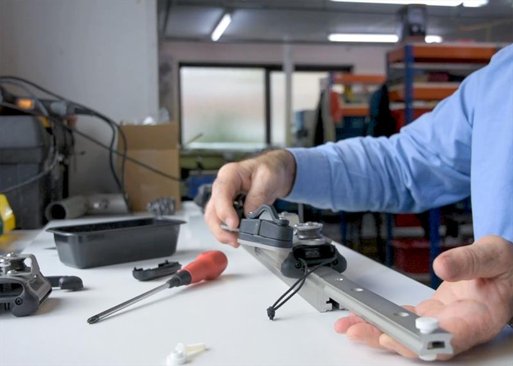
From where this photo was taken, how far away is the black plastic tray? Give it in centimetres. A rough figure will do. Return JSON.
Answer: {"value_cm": 119}
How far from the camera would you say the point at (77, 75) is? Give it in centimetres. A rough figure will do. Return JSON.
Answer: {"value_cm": 173}
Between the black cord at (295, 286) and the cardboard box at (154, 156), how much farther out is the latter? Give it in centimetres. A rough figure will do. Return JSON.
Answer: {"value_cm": 87}
